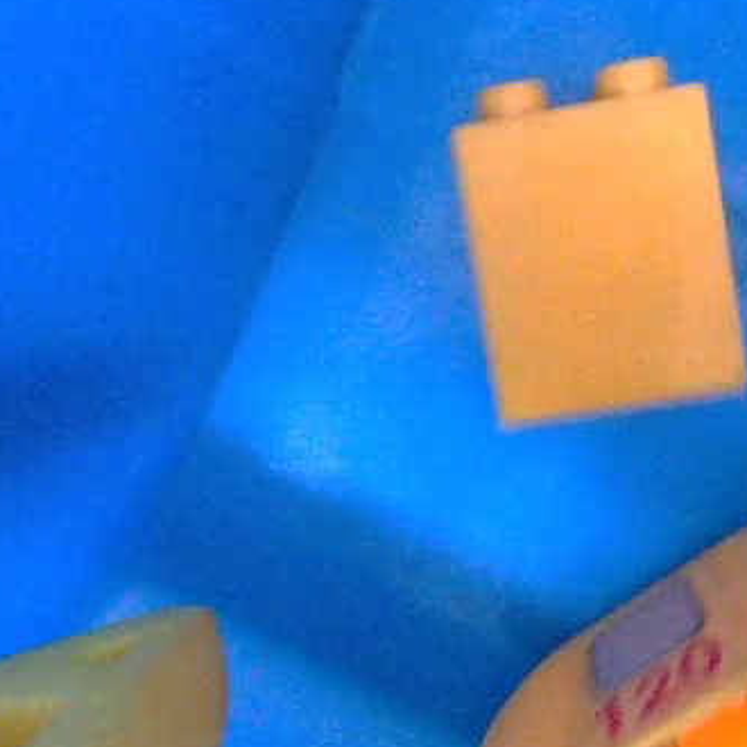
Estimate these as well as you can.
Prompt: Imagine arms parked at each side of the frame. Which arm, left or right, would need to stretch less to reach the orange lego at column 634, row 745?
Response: Right

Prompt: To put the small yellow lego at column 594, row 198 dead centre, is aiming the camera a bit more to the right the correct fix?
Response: Yes

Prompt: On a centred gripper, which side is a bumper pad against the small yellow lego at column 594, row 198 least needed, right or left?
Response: Left

